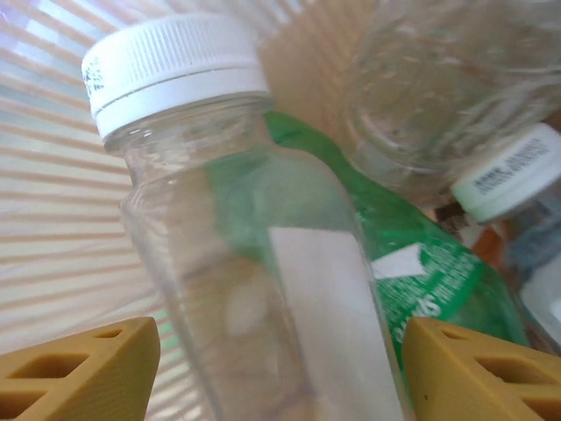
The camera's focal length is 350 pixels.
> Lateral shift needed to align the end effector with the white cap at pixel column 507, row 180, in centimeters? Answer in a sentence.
In the left-right direction, the white cap at pixel column 507, row 180 is displaced from the claw by 7.7 cm to the right.
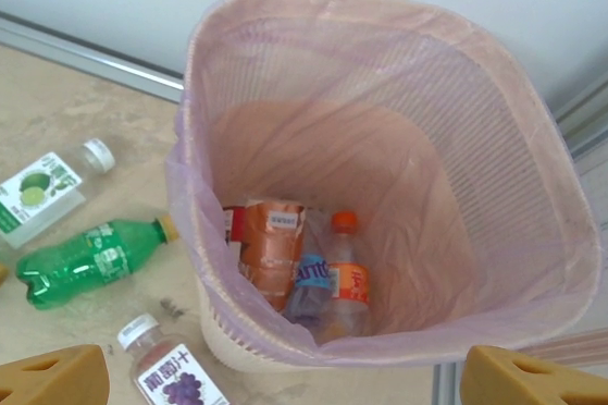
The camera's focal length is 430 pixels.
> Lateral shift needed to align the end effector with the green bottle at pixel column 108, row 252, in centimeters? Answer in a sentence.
In the left-right direction, the green bottle at pixel column 108, row 252 is displaced from the claw by 17.7 cm to the left.
